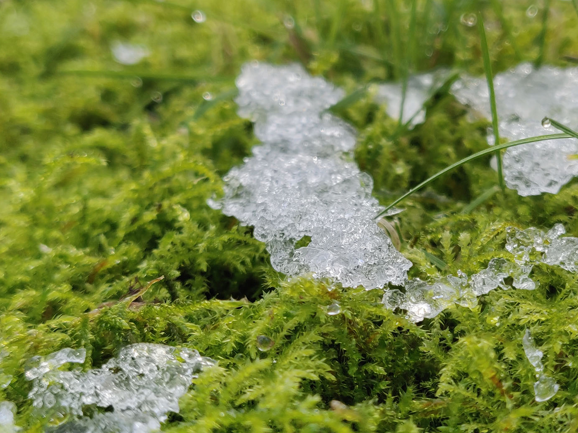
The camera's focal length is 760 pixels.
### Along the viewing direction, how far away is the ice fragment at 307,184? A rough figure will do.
The range from the camera to the ice fragment at 307,184 is 163 mm.

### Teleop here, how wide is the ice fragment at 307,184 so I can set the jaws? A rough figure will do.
The real width of the ice fragment at 307,184 is roughly 28 mm.

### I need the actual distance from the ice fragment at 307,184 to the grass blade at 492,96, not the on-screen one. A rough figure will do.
Straight-line distance, the ice fragment at 307,184 to the grass blade at 492,96: 43 mm.

